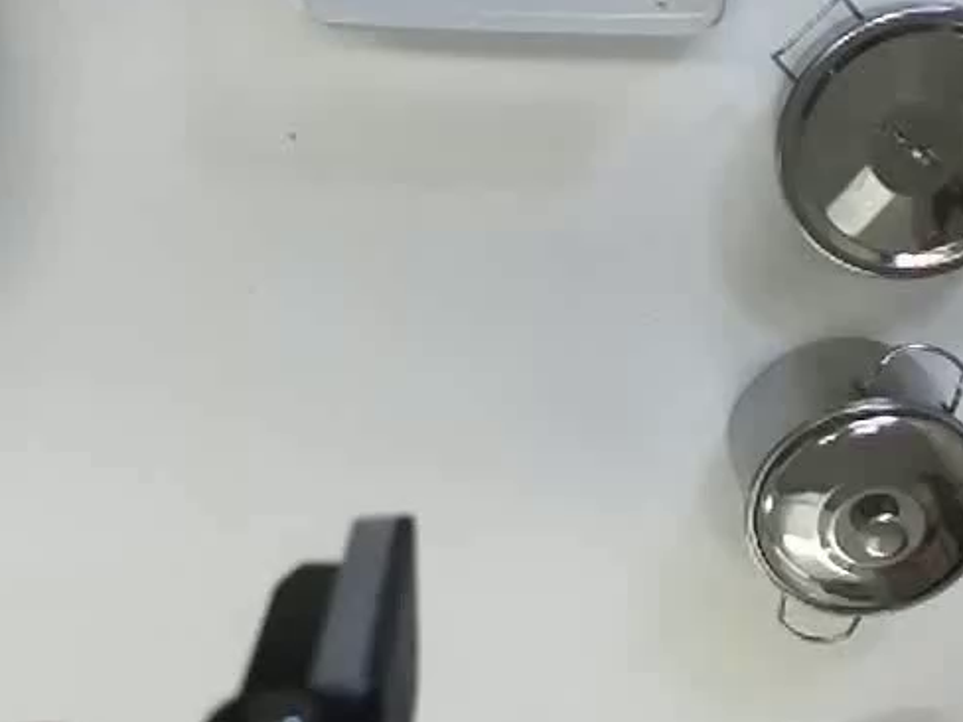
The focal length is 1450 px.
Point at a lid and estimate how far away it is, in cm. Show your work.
Pixel: (922, 105)
Edge pixels: (919, 6), (919, 275)
Size in pixels = 275 - 6 = 269 px
Physical size ~ 9.6 cm
Depth = focal length * physical size / size in pixels = 1450 * 9.6 / 269 = 51.7 cm
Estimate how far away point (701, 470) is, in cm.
62.2
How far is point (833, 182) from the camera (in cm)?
52.6
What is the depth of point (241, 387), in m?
0.606
